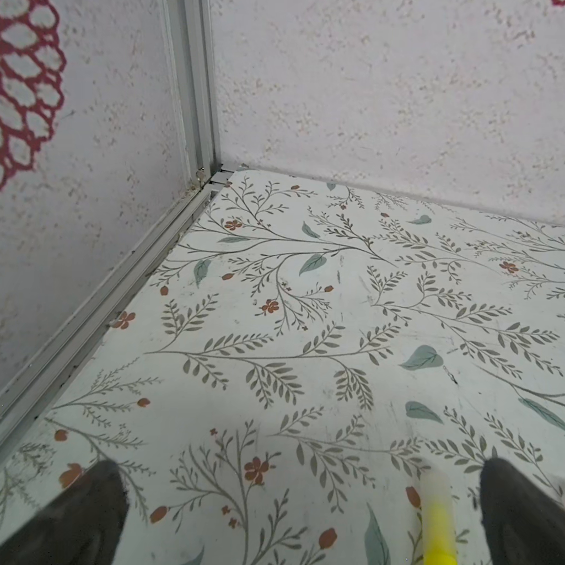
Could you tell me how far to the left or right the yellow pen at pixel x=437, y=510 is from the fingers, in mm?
Right by 68 mm.
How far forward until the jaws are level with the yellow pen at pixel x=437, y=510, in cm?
Approx. 5.4 cm.
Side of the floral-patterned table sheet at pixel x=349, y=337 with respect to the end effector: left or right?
Right.
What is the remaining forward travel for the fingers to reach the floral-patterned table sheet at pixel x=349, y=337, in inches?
Approx. 6.3 in.
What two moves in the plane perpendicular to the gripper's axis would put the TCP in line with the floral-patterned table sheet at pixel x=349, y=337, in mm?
Right by 35 mm, then down by 76 mm.
